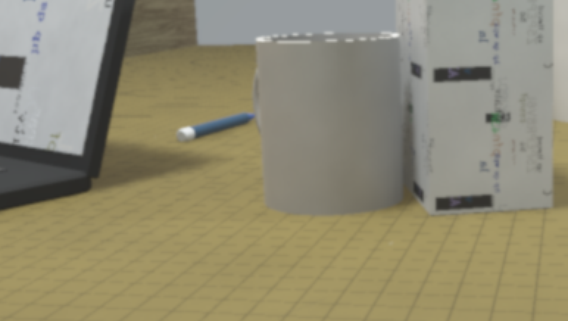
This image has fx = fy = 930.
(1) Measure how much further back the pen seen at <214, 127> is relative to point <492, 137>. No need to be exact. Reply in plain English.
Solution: Approximately 12 inches.
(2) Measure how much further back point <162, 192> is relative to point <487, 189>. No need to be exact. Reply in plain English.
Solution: Approximately 4 inches.
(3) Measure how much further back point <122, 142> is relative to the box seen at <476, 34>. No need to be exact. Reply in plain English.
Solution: Approximately 11 inches.
